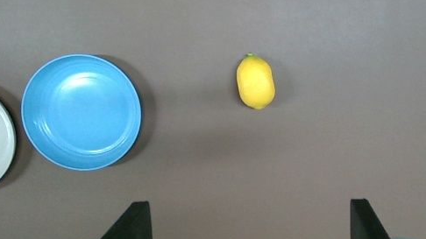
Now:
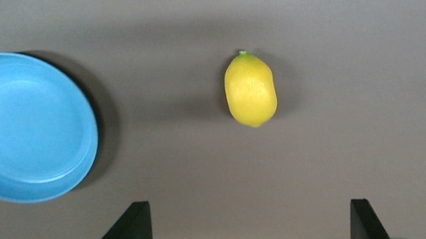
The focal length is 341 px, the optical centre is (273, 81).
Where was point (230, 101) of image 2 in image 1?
[241, 88]
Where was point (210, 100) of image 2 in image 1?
[225, 92]
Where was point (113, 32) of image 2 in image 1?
[156, 41]
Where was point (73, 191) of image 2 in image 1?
[115, 165]
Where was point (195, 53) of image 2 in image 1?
[215, 57]
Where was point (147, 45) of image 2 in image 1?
[180, 50]
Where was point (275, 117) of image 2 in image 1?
[273, 103]
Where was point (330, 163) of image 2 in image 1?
[316, 142]
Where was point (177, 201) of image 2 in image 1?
[196, 174]
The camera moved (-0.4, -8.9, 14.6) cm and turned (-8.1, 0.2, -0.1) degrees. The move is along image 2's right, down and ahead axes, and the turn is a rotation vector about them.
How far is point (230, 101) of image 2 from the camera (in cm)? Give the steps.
Match in image 1: (241, 88)
Lens distortion: small
Without the rotation = (241, 88) rotated by (8.1, -0.2, 0.1) degrees = (240, 40)
Shift in y = 40 - 101 = -61 px
Pixels from centre = 40 - 81 = -41 px
Depth = (focal length * move down - pixels from centre * move ahead) / shift = (341 * (-8.9) - (-41) * 14.6) / (-61) = (-3034.9 - (-598.6)) / (-61) = -2436.3 / (-61) = 39.9 cm
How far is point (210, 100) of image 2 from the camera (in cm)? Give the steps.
Match in image 1: (225, 92)
Lens distortion: small
Without the rotation = (225, 92) rotated by (8.1, -0.2, 0.1) degrees = (224, 44)
Shift in y = 44 - 100 = -56 px
Pixels from centre = 44 - 81 = -37 px
Depth = (focal length * move down - pixels from centre * move ahead) / shift = (341 * (-8.9) - (-37) * 14.6) / (-56) = (-3034.9 - (-540.2)) / (-56) = -2494.7 / (-56) = 44.5 cm
